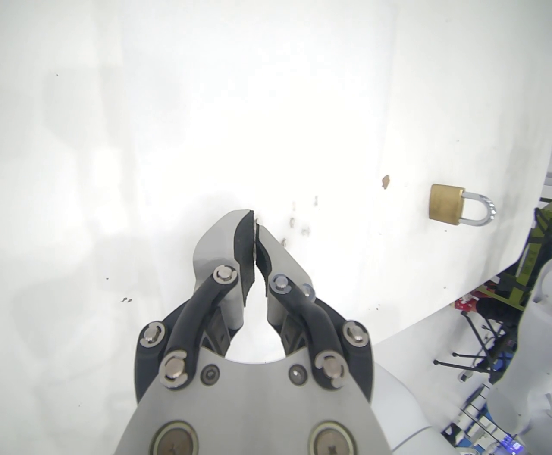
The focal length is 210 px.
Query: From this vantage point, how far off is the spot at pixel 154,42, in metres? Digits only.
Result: 0.108
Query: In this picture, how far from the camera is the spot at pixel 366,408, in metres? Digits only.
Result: 0.051
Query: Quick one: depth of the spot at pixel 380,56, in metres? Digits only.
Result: 0.164
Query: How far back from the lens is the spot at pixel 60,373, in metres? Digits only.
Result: 0.145
